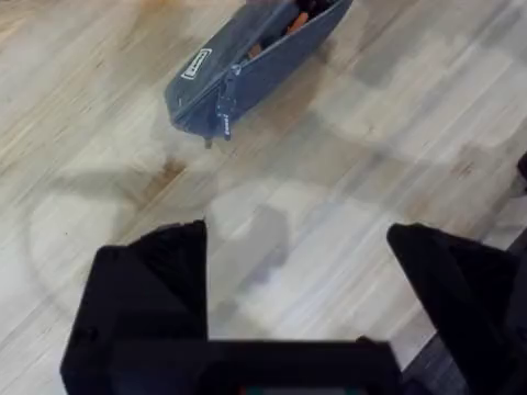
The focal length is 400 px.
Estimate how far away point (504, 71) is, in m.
0.518
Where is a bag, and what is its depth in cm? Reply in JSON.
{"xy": [248, 36], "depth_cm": 36.9}
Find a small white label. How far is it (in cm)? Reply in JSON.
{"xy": [190, 72], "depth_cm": 40.7}
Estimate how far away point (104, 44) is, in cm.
43.7
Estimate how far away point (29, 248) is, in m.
0.419
